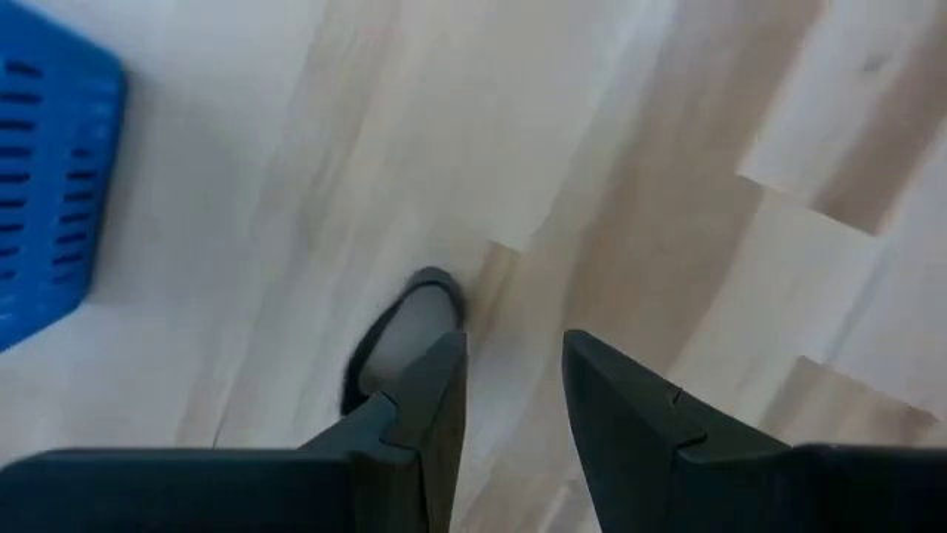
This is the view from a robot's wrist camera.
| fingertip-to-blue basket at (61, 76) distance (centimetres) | 15 |
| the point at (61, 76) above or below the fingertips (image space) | above |
